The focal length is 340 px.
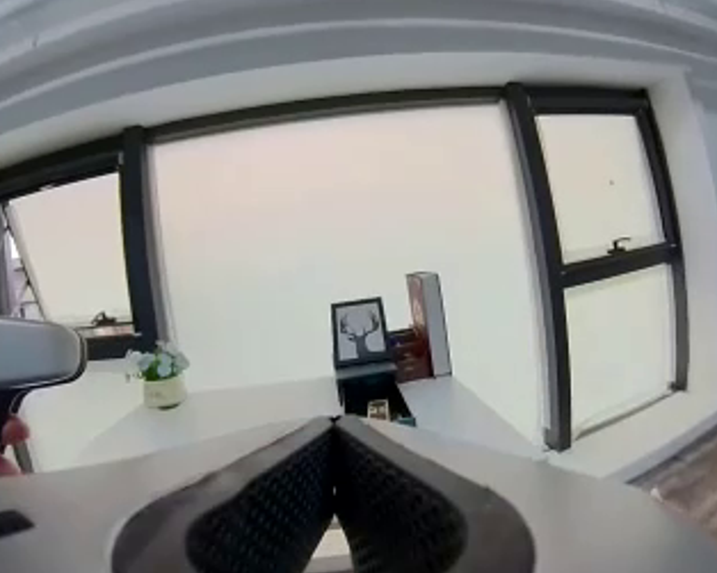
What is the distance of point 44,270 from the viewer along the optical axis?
1.30 meters

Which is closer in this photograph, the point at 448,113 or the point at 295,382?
the point at 295,382

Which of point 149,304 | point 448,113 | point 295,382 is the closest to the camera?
point 295,382

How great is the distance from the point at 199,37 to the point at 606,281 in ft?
6.69

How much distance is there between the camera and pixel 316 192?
1.36 metres

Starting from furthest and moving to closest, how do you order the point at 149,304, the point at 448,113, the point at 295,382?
the point at 448,113 > the point at 149,304 > the point at 295,382

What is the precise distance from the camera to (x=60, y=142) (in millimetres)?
1097

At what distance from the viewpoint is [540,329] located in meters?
1.47

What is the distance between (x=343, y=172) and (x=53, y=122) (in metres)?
1.17

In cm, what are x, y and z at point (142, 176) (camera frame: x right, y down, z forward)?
(-86.7, -43.0, 119.1)

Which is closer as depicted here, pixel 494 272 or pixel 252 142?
pixel 252 142

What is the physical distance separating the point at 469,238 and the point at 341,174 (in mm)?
607

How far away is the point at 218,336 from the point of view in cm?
134.2

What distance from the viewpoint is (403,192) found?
1397mm

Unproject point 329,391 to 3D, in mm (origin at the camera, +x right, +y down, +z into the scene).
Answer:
(-75, 283, 914)

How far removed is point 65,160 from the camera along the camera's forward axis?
3.811 ft

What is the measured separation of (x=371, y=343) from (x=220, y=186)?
91.3cm

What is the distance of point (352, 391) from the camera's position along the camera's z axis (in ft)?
2.65

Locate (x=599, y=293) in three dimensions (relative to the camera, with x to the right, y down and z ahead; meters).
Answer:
(1.167, 0.052, 1.509)

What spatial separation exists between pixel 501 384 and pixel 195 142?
5.596 ft

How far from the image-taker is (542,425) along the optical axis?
5.015 feet

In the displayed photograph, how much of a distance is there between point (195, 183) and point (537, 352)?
5.501 ft

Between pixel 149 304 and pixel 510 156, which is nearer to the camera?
pixel 149 304
